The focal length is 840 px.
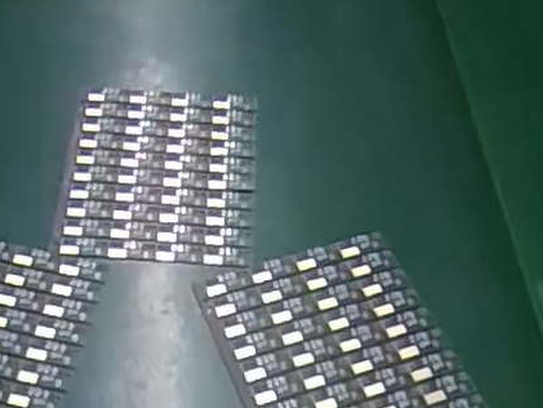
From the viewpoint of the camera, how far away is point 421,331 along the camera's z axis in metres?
0.34

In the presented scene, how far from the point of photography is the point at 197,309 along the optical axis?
0.34 metres

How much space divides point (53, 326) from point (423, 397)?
0.14m

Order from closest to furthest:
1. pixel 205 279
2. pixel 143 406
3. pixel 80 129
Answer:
1. pixel 143 406
2. pixel 205 279
3. pixel 80 129

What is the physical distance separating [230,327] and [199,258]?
0.120 ft

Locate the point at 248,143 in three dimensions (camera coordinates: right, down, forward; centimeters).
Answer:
(-1.1, -2.8, 40.1)

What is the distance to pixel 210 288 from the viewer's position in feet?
1.12

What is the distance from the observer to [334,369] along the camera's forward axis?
0.32 m

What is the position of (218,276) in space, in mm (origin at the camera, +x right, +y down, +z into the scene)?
(-22, 30, 346)

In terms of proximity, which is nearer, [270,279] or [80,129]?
[270,279]

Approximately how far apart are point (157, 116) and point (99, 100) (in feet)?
0.10

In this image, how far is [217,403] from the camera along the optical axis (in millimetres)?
308

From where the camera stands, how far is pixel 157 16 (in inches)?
20.47

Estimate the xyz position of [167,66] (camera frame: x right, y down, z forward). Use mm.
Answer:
(-70, -91, 565)

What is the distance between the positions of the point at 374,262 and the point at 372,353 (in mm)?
44

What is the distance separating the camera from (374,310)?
343 mm

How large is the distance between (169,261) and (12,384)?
0.279 feet

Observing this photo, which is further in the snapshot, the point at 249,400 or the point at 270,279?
the point at 270,279

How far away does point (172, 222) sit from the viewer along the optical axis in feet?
1.19

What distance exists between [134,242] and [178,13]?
0.21 metres

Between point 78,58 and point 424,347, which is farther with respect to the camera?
point 78,58

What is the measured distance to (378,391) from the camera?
32.0 cm

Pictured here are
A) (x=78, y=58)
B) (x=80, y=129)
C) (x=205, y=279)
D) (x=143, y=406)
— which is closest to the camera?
(x=143, y=406)
